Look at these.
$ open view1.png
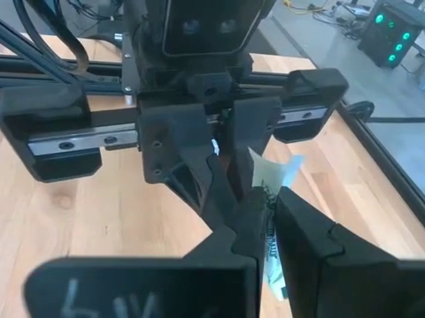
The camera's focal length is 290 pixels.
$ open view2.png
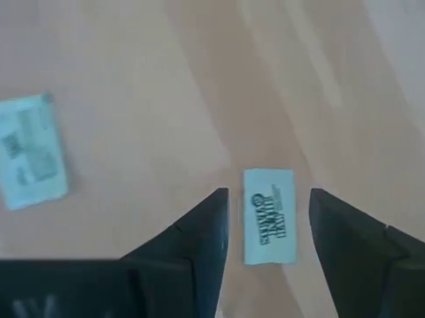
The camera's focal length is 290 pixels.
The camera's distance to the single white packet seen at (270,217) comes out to 19 cm.
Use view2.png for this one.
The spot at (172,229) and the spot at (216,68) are 14 cm apart.
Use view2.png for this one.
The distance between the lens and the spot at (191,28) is 19 cm.
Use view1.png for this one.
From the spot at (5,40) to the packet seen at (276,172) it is 45 cm.
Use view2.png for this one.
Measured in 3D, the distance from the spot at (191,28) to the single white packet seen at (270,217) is 13 cm.
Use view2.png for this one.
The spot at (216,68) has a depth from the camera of 19 cm.
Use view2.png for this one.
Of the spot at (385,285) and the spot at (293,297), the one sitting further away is the spot at (293,297).
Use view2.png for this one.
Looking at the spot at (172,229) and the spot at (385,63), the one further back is the spot at (385,63).
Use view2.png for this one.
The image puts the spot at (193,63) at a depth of 19 cm.
